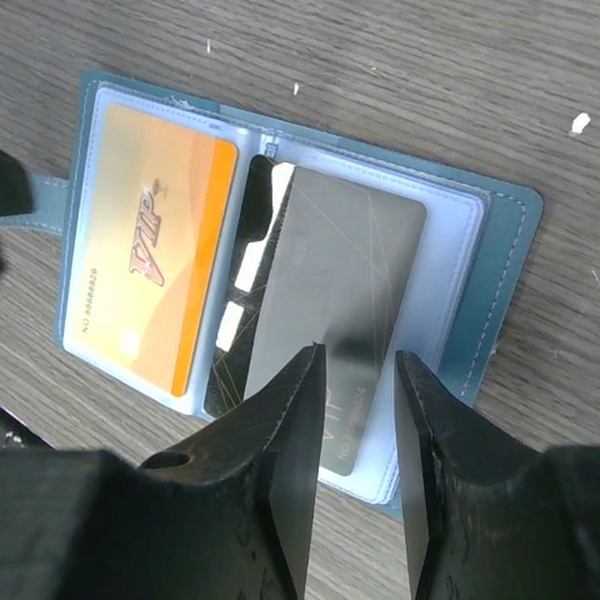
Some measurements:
If I put my fingers on the left side of the orange-gold card at (x=151, y=263), from the camera's view, are they between the orange-gold card at (x=151, y=263) and the dark grey card at (x=346, y=263)?
Answer:
no
Panning which way, right or left, would be a mistake if you want the orange-gold card at (x=151, y=263) centred in the shot?
Answer:
right
